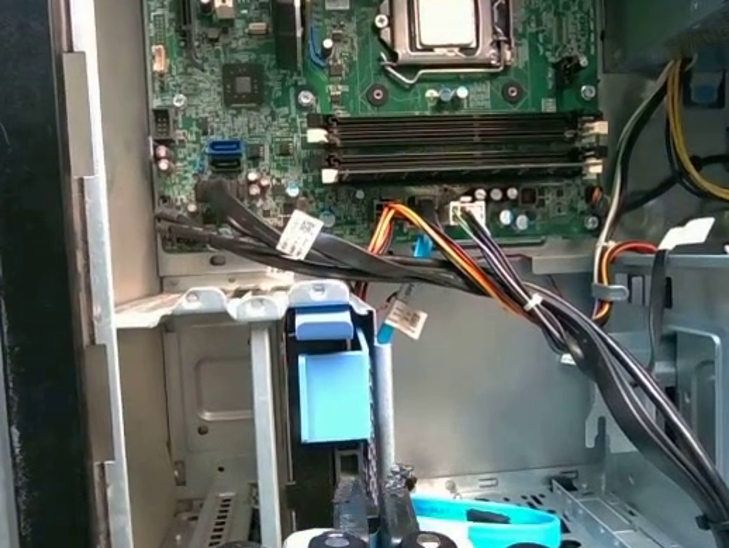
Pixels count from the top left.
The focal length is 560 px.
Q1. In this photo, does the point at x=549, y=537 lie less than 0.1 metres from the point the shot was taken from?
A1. no

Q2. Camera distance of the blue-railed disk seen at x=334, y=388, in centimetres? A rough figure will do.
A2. 16 centimetres

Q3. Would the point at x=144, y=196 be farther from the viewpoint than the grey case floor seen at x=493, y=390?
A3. no

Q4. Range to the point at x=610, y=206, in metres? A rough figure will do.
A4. 0.32 metres

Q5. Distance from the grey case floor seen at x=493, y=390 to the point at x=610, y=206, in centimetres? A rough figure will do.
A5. 13 centimetres

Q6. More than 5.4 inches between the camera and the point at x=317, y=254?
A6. yes

